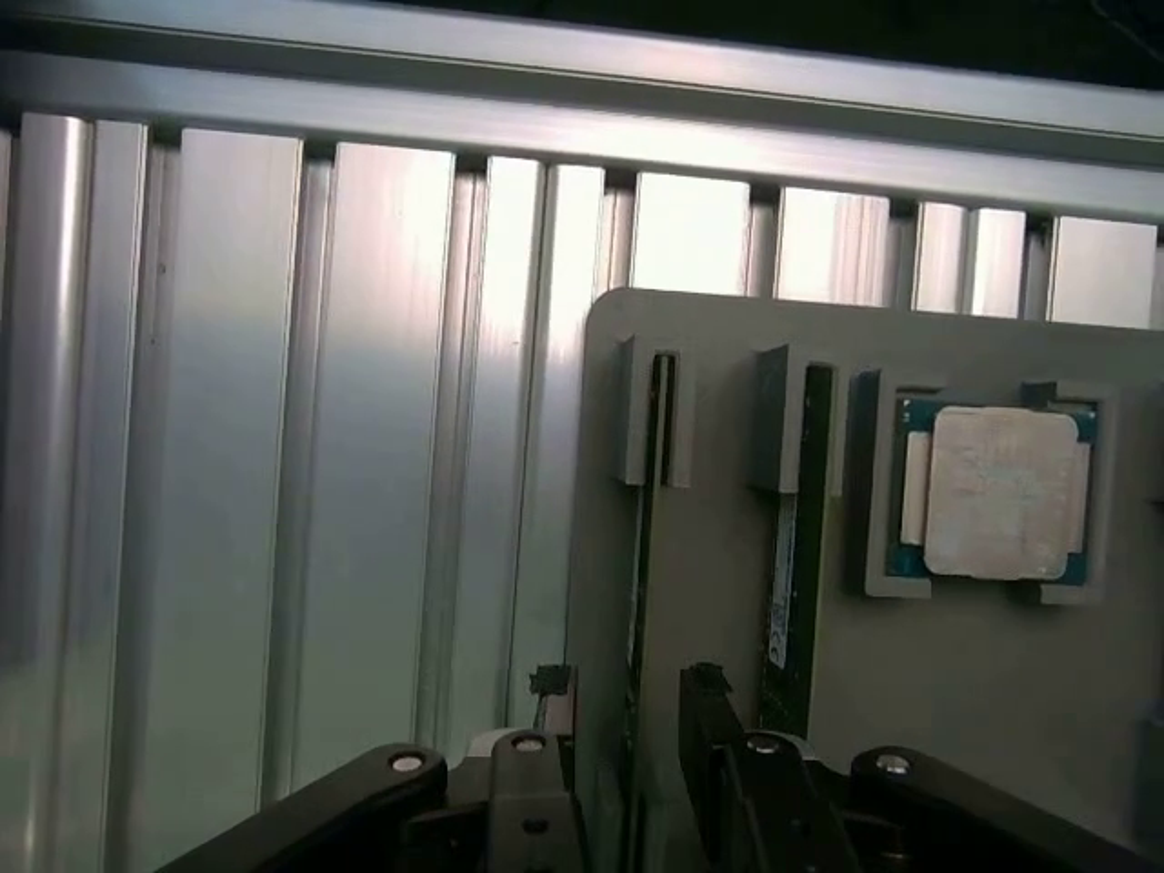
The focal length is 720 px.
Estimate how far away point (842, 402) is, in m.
0.164
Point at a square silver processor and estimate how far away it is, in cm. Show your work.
Position in the image: (1004, 464)
Edges: (997, 579), (1007, 409)
Size in pixels = √((1007 - 997)² + (579 - 409)²) = 170 px
True size ≈ 4.3 cm
Distance from the camera = focal length · true size / size in pixels = 720 · 4.3 / 170 = 18.2 cm
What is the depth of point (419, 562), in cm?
19.0
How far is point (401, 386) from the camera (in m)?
0.190
